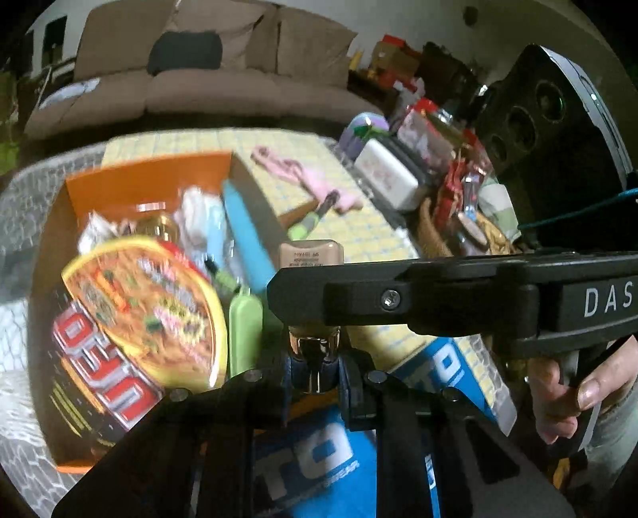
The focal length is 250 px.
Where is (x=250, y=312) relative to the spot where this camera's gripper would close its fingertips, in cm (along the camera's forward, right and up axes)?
(4.8, -4.7, 0.0)

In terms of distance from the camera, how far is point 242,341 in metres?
0.17

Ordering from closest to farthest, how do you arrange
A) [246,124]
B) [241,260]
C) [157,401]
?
1. [157,401]
2. [241,260]
3. [246,124]

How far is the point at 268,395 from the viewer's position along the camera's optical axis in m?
0.07

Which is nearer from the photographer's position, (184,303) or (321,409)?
(184,303)

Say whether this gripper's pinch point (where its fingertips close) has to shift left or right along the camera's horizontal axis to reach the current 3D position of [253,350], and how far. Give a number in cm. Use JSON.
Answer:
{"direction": "left", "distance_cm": 4.6}

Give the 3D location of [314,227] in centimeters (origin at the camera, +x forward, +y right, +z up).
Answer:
(39.0, 0.2, 6.0)

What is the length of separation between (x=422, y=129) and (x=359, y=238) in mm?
347

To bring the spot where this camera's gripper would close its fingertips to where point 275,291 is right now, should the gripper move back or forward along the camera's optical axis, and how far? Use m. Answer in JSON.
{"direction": "back", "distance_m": 0.053}

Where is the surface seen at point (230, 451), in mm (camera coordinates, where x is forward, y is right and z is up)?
(44, -20, -45)

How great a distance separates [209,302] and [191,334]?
2.7cm

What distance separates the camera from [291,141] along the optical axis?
0.55 m

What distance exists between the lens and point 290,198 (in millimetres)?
412

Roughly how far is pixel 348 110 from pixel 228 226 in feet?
3.77

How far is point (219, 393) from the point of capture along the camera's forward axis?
0.07 m

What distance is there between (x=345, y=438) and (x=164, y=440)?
0.17 m

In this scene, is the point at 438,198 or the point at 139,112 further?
the point at 139,112

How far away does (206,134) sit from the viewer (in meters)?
0.46

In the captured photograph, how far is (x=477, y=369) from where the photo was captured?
326 mm

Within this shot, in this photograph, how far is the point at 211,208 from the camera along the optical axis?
274mm

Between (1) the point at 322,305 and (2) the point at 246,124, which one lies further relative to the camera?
(2) the point at 246,124

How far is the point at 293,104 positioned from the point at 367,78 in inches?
30.62

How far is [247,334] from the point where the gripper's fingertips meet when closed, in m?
0.07

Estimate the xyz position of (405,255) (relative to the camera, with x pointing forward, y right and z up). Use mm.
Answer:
(432, 169, 19)

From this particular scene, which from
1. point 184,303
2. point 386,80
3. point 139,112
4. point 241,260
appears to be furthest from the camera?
point 386,80

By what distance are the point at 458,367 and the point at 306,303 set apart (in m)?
0.28

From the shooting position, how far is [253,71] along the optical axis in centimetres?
103.1
